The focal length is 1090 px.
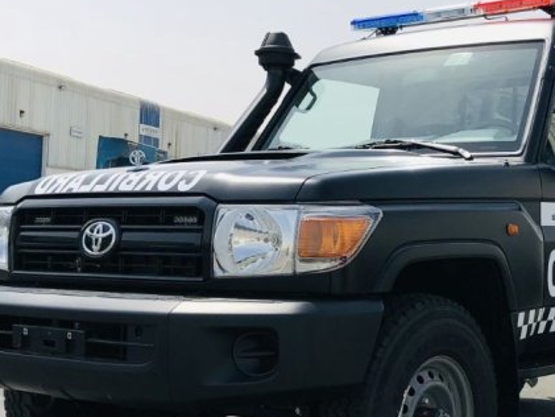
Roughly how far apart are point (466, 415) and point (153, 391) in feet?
4.11

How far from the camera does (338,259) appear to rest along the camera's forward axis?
354cm

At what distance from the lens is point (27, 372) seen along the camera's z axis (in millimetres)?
3825

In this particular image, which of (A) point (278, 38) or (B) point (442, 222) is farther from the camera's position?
(A) point (278, 38)

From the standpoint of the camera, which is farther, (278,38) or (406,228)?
(278,38)

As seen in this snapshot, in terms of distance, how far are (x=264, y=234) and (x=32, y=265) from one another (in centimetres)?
110

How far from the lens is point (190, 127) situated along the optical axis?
1742 inches

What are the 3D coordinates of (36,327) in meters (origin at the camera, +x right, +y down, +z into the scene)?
(-0.83, 0.41, 3.83)

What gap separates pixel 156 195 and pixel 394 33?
2065 millimetres

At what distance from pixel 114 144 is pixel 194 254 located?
1191 inches

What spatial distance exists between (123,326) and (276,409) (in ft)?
2.00

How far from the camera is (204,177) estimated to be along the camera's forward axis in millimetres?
3769

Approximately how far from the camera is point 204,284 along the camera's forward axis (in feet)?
11.9

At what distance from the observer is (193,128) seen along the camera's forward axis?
4436cm

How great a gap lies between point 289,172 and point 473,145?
111 centimetres

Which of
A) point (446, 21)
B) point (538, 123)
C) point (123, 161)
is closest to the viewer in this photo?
point (538, 123)

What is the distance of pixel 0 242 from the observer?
4393mm

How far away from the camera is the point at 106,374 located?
356 centimetres

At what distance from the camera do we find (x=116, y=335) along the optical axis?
3.60m

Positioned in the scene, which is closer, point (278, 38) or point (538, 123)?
point (538, 123)

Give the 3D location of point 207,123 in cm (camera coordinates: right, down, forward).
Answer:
(-283, -348, 4536)

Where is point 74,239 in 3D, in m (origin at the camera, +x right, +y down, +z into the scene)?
(-0.73, 0.11, 4.05)

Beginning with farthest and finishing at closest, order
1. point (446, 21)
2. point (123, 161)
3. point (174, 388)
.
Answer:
point (123, 161)
point (446, 21)
point (174, 388)
